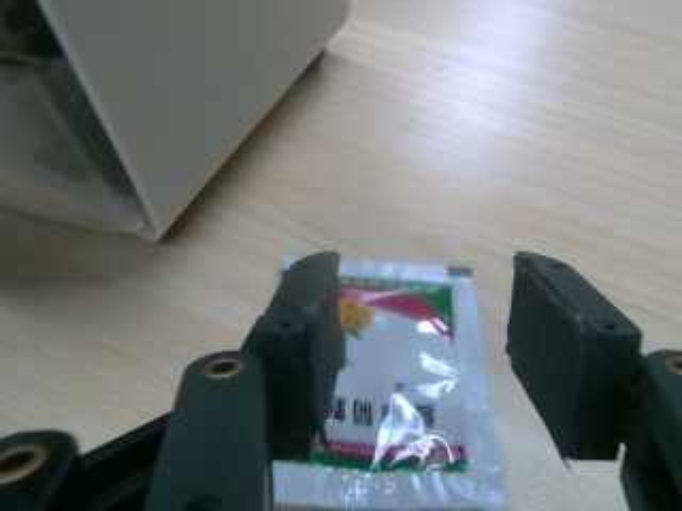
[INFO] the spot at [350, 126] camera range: 0.22 metres
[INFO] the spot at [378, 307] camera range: 0.16 metres
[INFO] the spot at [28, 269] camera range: 0.17 metres
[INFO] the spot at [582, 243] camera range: 0.18 metres
